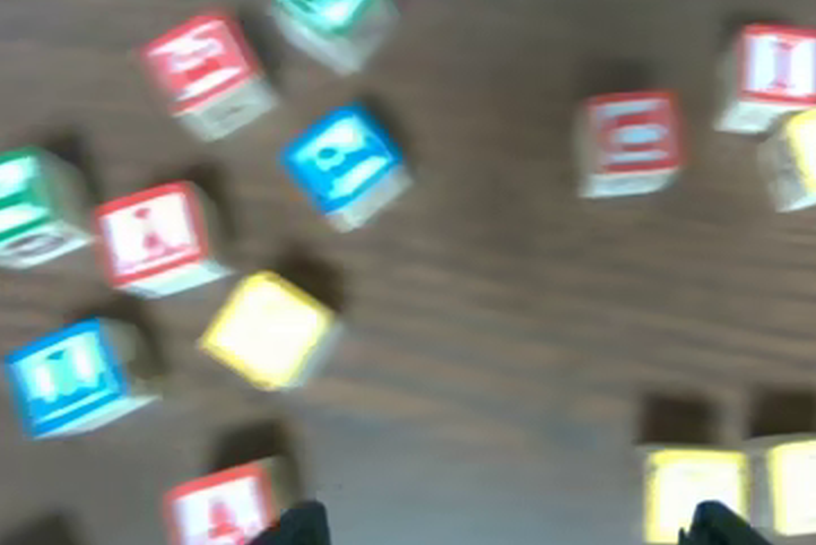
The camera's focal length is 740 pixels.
In the image, should the block at [16, 193] move up or down to reach the yellow cube at [274, 329]?
down

I'm trying to figure out the layout here. Is the yellow cube at [274, 329] on the left or the right of the block at [16, 193] in the photo?
right

